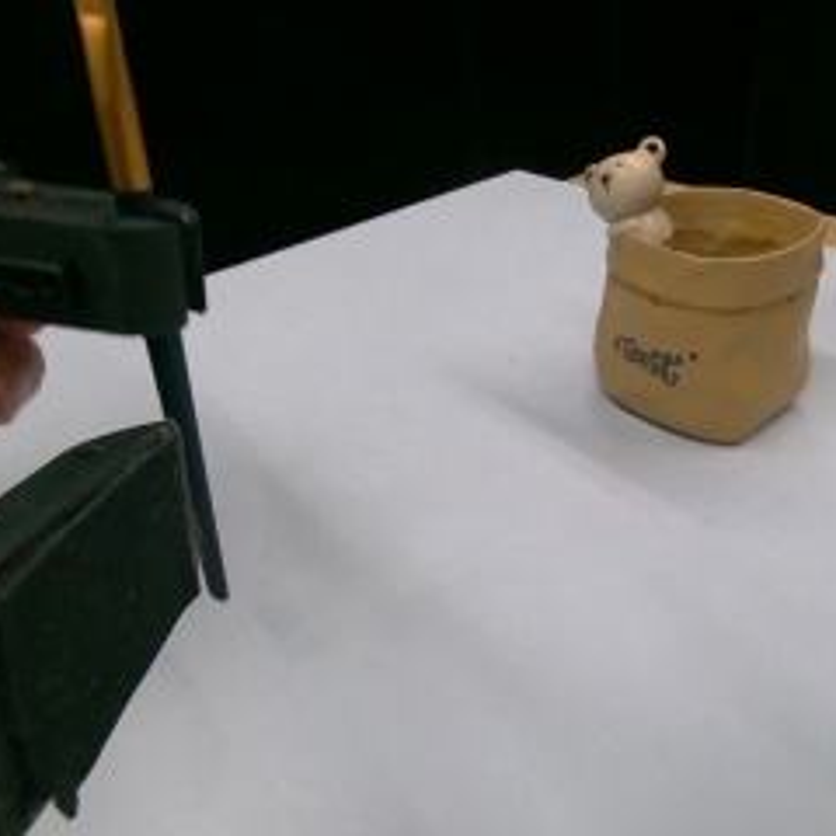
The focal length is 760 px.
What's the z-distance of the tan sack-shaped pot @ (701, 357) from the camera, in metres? 0.273
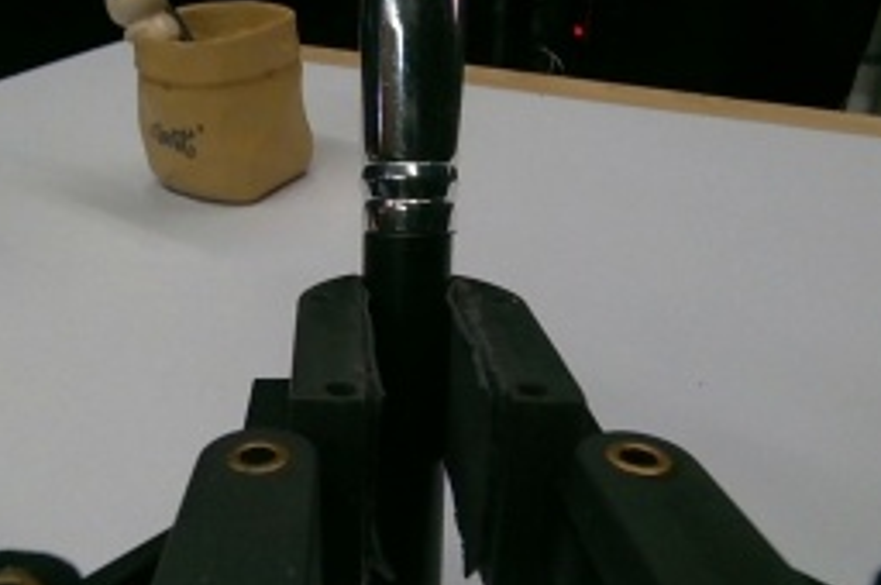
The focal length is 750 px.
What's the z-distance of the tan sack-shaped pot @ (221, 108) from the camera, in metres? 0.327
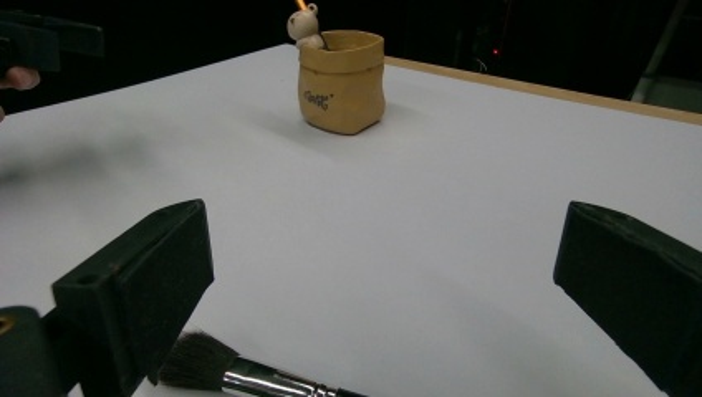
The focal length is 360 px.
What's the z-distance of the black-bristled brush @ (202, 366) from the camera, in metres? 0.148
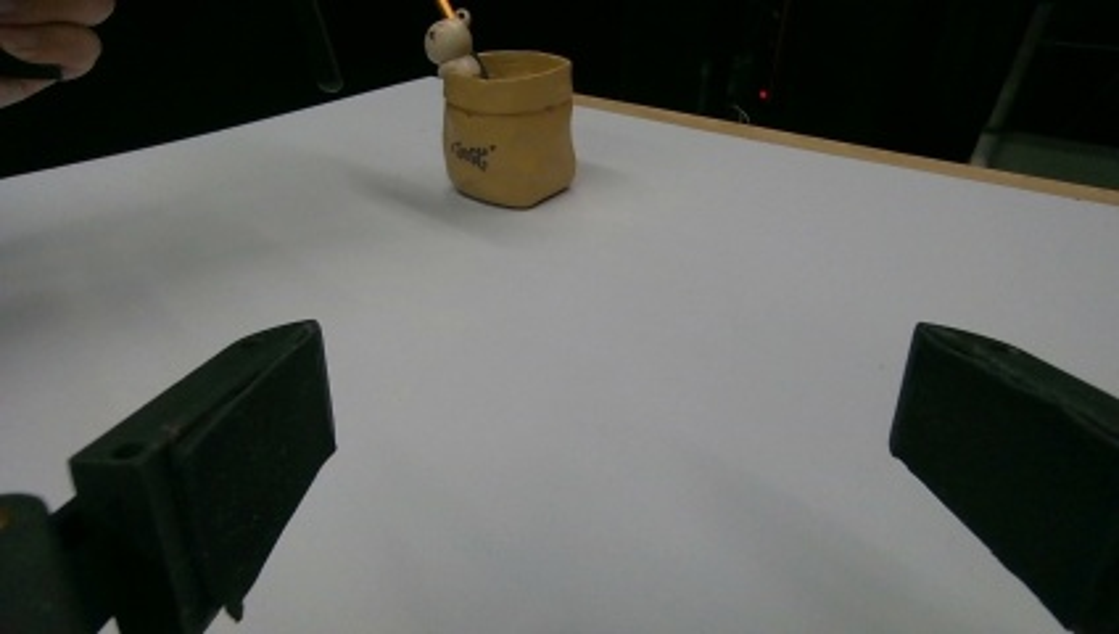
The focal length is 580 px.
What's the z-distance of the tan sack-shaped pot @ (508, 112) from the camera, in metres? 0.318
